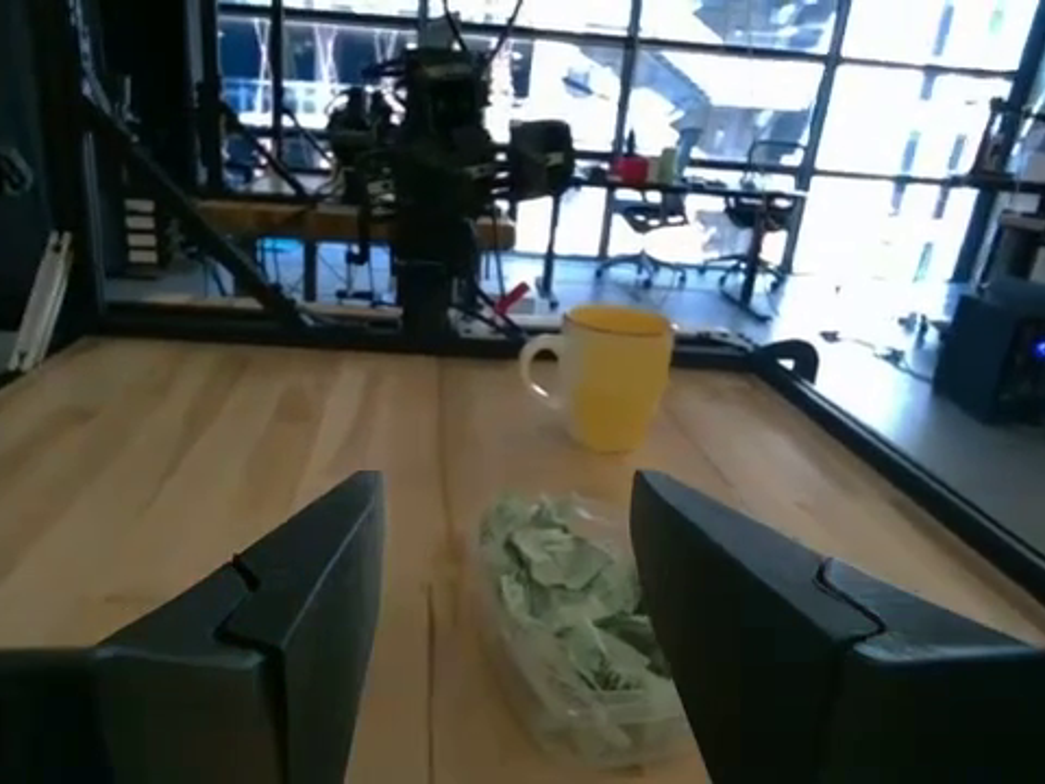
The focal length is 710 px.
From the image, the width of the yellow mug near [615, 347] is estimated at 11.4 cm.
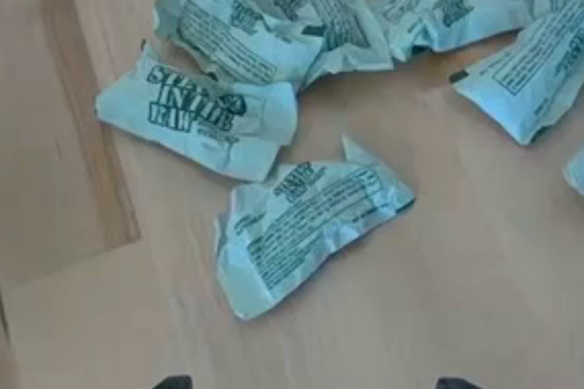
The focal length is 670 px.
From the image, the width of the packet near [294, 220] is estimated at 2.6 cm.
